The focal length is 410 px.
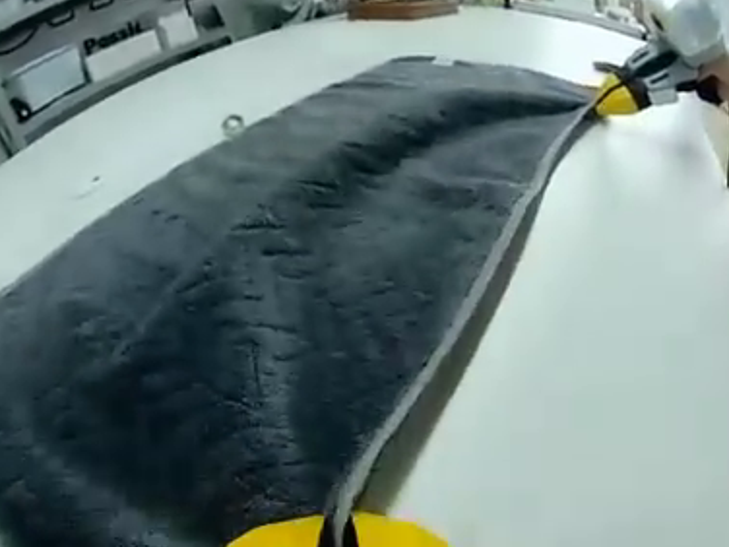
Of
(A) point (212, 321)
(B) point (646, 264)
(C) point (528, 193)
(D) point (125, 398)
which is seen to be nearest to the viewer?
(D) point (125, 398)

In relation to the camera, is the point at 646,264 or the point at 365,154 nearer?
the point at 646,264

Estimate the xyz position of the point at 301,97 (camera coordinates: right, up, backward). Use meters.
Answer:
(-0.073, 0.219, -0.473)

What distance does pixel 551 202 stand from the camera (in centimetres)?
25.9

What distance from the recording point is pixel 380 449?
0.443ft

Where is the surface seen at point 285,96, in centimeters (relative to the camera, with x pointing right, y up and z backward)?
(-9.6, 23.2, -49.2)

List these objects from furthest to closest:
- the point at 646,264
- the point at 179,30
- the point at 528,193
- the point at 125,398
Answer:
the point at 179,30 > the point at 528,193 > the point at 646,264 > the point at 125,398

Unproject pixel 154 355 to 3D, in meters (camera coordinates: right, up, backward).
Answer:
(-0.094, -0.035, -0.163)

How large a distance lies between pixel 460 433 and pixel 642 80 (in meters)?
0.422

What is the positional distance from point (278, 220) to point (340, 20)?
50.27 inches

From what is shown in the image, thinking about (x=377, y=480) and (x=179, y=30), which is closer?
(x=377, y=480)

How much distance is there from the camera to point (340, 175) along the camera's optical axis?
0.875ft

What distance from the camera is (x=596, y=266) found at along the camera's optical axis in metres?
0.209

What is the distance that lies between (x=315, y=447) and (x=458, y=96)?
36.4 cm

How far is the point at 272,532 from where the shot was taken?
8.3 cm

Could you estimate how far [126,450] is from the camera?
13.2 cm

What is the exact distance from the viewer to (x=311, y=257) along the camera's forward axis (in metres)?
0.206

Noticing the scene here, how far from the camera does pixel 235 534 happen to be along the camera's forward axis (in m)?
0.109

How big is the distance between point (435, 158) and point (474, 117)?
0.106m

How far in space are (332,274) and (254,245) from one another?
0.160 feet

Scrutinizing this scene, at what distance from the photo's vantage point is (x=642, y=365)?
6.22 inches

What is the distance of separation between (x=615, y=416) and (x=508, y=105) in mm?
330

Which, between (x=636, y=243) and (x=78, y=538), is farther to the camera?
(x=636, y=243)
